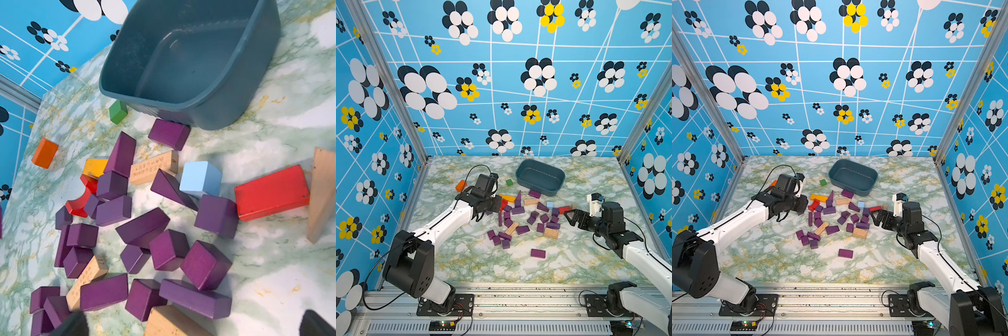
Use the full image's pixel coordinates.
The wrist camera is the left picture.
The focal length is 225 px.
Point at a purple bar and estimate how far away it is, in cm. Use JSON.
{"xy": [196, 299], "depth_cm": 18.7}
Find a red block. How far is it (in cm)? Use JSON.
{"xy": [271, 192], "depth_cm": 19.3}
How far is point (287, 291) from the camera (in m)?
0.178
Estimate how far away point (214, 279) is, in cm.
19.9
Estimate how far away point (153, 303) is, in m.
0.222
